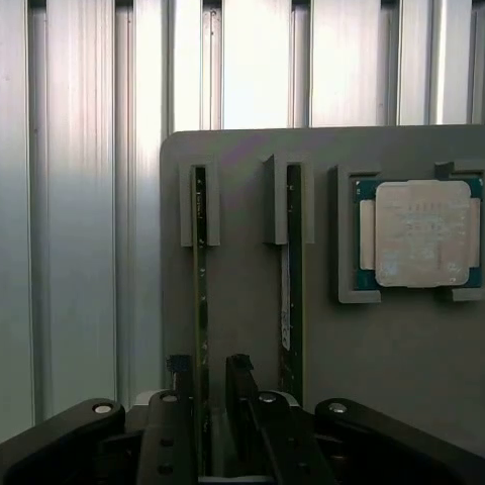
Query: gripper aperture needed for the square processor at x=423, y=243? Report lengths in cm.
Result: About 4 cm across.
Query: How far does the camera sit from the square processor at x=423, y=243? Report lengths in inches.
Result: Somewhere near 6 in.
